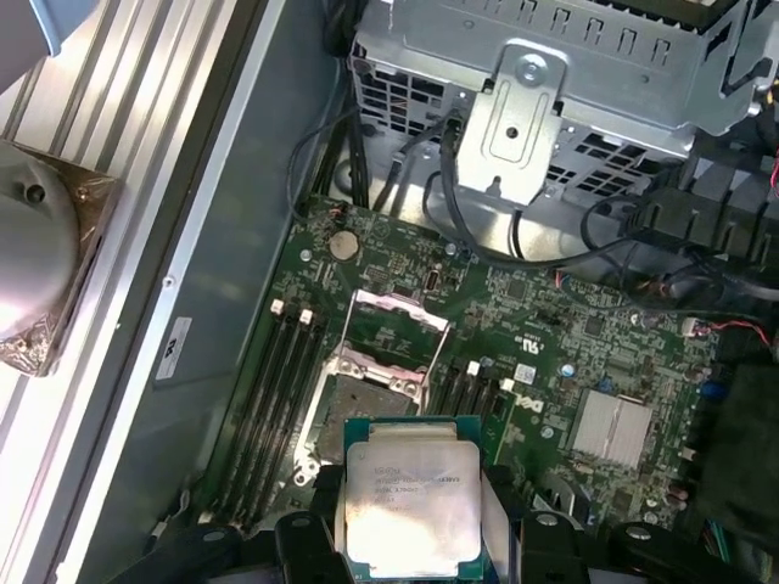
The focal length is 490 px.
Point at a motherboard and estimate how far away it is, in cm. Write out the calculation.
Location: (382, 321)
Edge pixels: (248, 349), (671, 488)
Span in the image = √((671 − 248)² + (488 − 349)²) = 445 px
Actual span ≈ 30.1 cm
Distance from the camera = focal length × actual span / span in the image = 490 × 30.1 / 445 = 33.1 cm
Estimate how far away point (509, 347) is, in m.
0.330
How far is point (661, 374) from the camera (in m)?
0.327
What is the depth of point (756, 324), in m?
0.293
